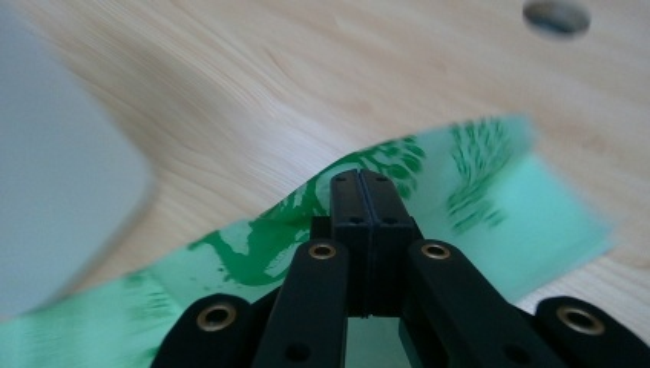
depth from camera for the bag at pixel (477, 184)
I need it in inches. Number only.
7.7
What's the depth to the point at (241, 290) (inches)? Number only.
6.9
What distance is the point at (31, 229) from the camera at (inches)? Number only.
7.7
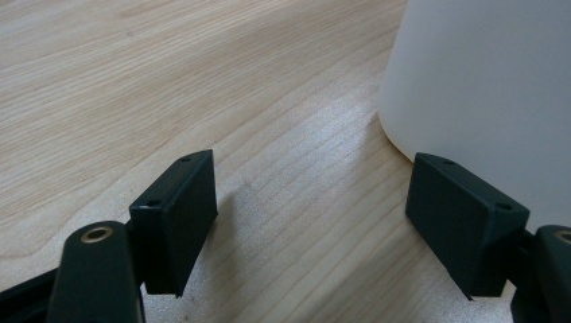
depth from camera for the bin at pixel (484, 81)
I need it in inches. Number only.
3.0
What's the depth to the point at (218, 96) (inches)? Number only.
5.3
What distance is the point at (478, 275) from the camera at (inches)? Number only.
2.6
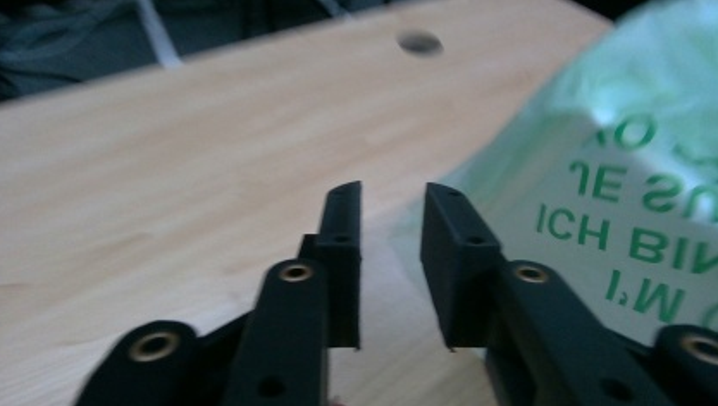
depth from camera for the point at (315, 258)
I need it in inches. Number only.
3.1
What's the depth to the point at (142, 227) (inches)? Number only.
9.9
What distance is the point at (64, 319) from the camera at (inches)? Number only.
8.3
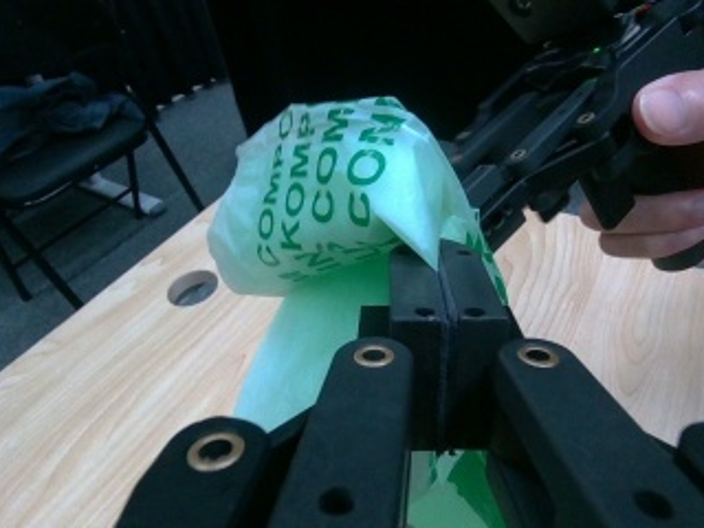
depth from camera for the bag at pixel (337, 188)
I need it in inches. Number only.
4.3
What's the depth to the point at (606, 133) (inches)? Number only.
5.9
What distance is the point at (595, 53) from the camera at (inches)? Number only.
6.6
